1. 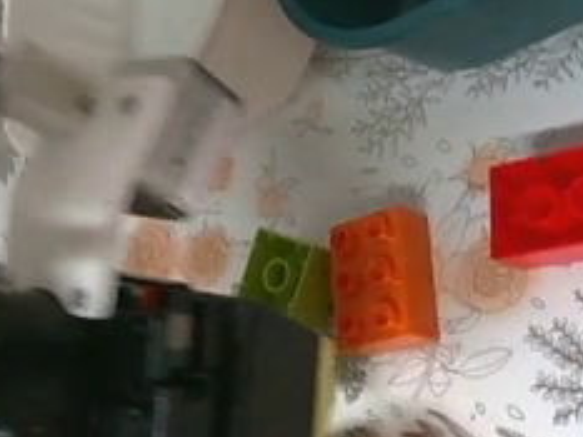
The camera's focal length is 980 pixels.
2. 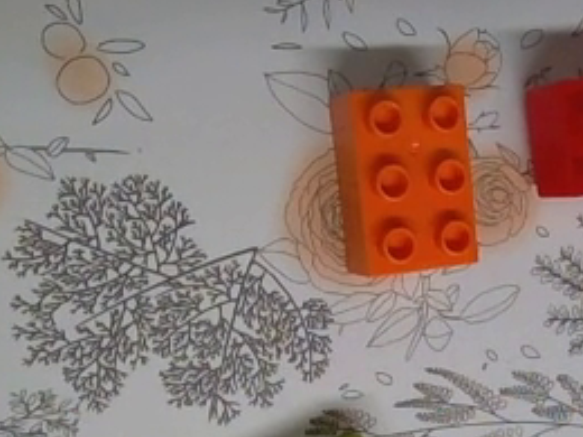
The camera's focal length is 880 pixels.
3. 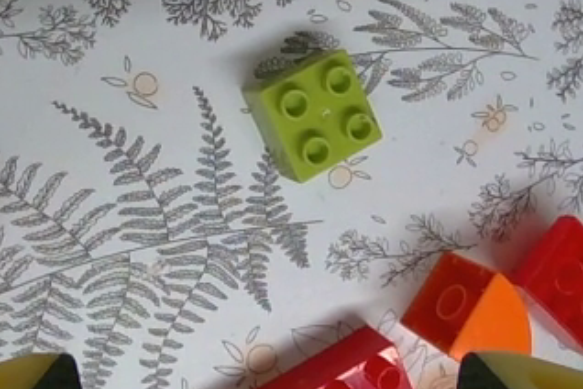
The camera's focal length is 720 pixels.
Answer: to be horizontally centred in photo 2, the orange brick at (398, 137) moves left.
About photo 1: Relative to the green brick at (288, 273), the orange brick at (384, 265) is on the right in the image.
